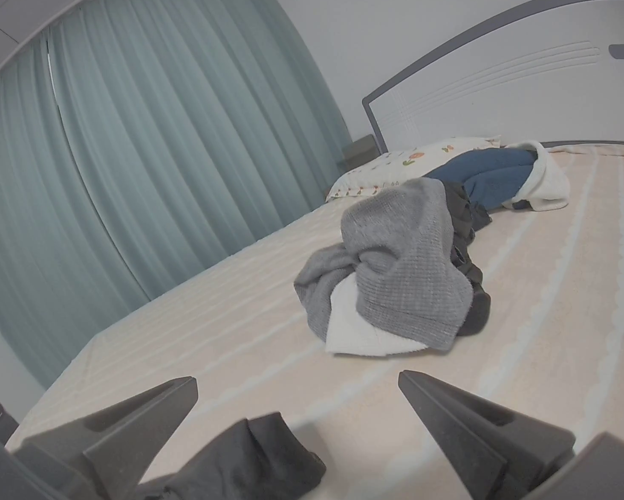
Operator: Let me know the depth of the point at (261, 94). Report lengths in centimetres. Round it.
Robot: About 124cm
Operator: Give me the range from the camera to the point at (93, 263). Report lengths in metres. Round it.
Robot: About 1.01m
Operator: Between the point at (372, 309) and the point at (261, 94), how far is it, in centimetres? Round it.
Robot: About 154cm
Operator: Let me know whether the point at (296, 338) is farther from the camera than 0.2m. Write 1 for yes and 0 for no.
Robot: 1
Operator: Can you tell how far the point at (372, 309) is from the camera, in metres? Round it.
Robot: About 0.17m
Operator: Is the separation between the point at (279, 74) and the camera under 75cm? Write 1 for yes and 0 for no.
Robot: 0
